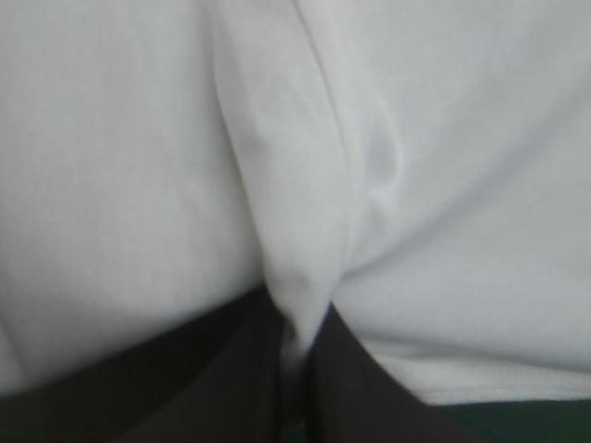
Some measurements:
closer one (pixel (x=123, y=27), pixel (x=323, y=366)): pixel (x=323, y=366)
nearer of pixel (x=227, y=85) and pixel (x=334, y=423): pixel (x=334, y=423)
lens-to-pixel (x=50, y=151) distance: 10.9cm
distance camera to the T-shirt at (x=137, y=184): 11.3cm
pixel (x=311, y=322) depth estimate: 9.7cm
